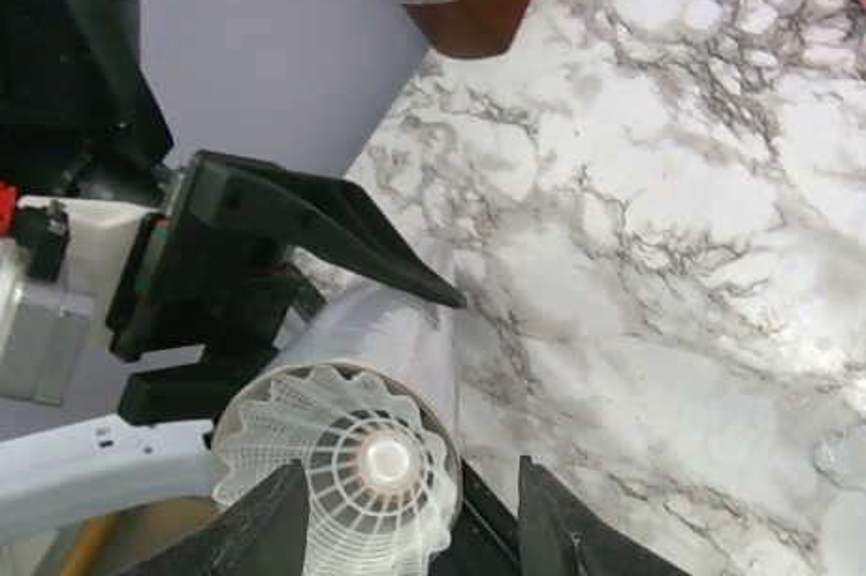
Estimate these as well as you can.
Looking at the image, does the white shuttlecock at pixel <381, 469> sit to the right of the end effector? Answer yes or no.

No

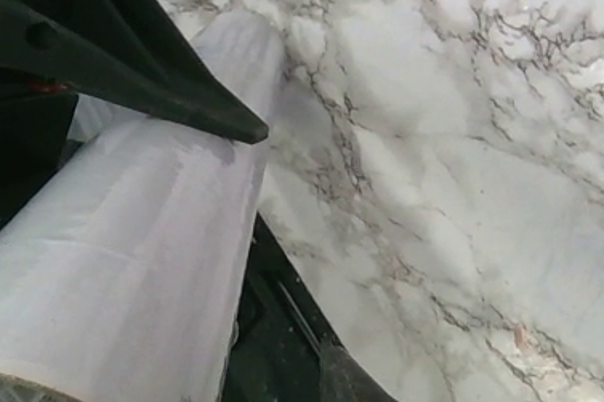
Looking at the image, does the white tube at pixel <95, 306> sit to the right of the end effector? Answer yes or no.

No

